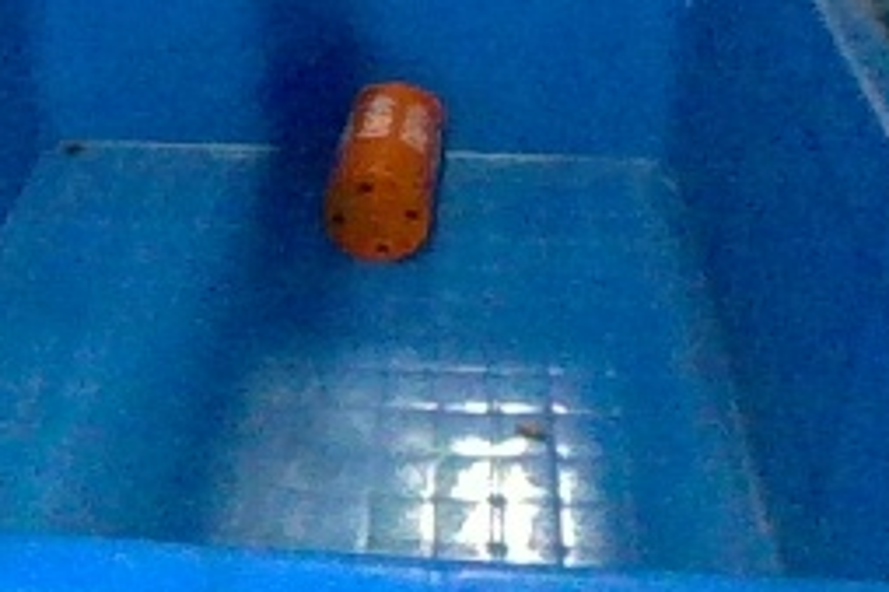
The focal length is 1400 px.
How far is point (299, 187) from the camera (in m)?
0.644
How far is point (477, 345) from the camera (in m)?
0.546
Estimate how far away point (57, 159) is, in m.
0.667
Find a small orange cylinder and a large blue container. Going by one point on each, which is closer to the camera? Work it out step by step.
Small orange cylinder: at (390, 148), depth ≈ 59.8 cm
Large blue container: at (561, 516), depth ≈ 46.7 cm
Comparison: 46.7 < 59.8
Answer: large blue container
